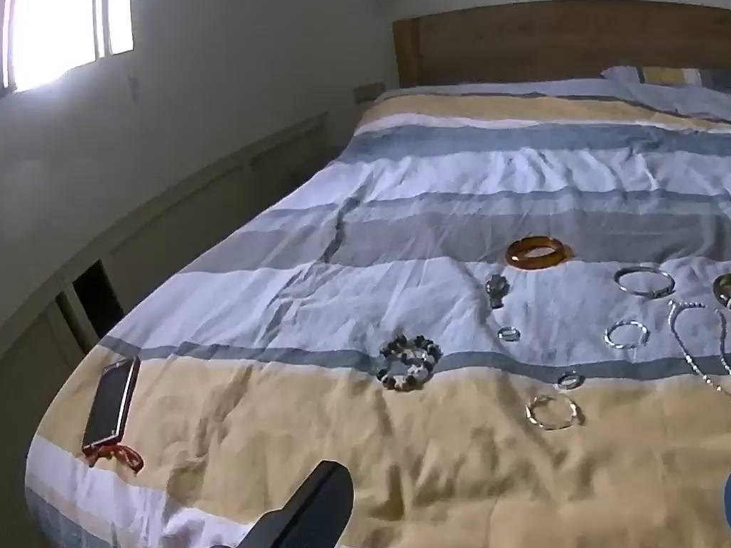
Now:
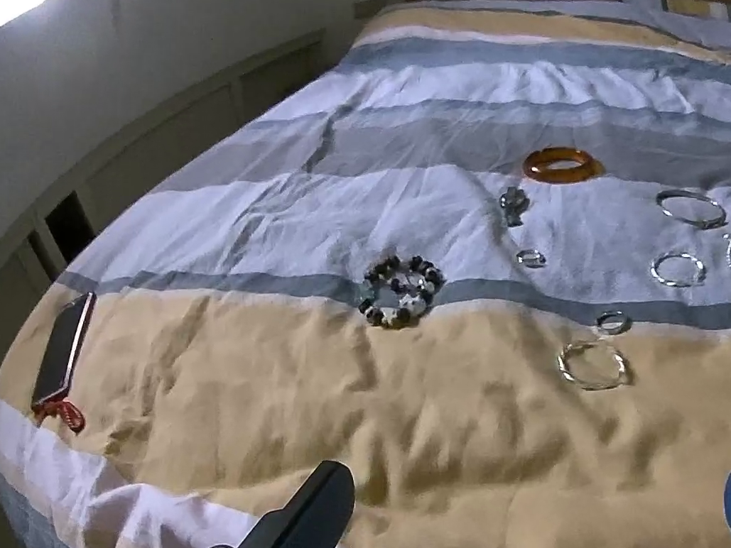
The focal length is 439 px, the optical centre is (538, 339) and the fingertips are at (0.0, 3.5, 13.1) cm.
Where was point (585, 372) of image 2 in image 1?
[546, 417]
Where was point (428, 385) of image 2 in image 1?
[430, 432]
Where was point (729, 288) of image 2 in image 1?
[668, 346]
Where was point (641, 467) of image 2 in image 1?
[585, 483]
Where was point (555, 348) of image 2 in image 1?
[524, 402]
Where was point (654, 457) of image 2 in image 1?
[595, 476]
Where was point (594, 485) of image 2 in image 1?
[551, 497]
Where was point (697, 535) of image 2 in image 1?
[626, 530]
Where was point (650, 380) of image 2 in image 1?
[596, 421]
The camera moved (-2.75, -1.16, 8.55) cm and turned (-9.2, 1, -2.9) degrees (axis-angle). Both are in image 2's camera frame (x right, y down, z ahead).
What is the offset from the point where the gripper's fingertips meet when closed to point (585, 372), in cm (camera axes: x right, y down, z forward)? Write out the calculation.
In image 1: (546, 417)
Lens distortion: small
With the camera's turn undone = (546, 417) rotated by (9.2, -1, 2.9) degrees = (536, 346)
Shift in x = 536 − 585 = -49 px
Pixels from centre = 536 − 538 = -2 px
Depth = (focal length × move right − pixels from centre × move ahead) / shift = (439 × (-2.75) − (-2) × 8.55) / (-49) = (-1207.25 − (-17.1)) / (-49) = -1190.15 / (-49) = 24.3 cm
Right of the camera = (x − centre x) × depth / focal length = (585 − 538) × 24.3 / 439 = 2.6 cm
Down from the camera = (y − centre y) × depth / focal length = (372 − 339) × 24.3 / 439 = 1.8 cm
Offset = (right, down, depth) − fingertips = (2.6, 1.8, 24.3) − (0.0, 3.5, 13.1) = (2.6, -1.7, 11.2) cm
Is that point where the fingertips would close? no
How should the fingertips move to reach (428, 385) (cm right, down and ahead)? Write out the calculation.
In image 1: (430, 432)
Lens distortion: too large to triangulate
Depth ≈ 24.1 cm
Right of the camera ≈ -6.2 cm
Down from the camera ≈ 2.6 cm
Offset = (right, down, depth) − fingertips = (-6.2, 2.6, 24.1) − (0.0, 3.5, 13.1) = (-6.2, -0.9, 11.0) cm
Is that point where the fingertips would close? no
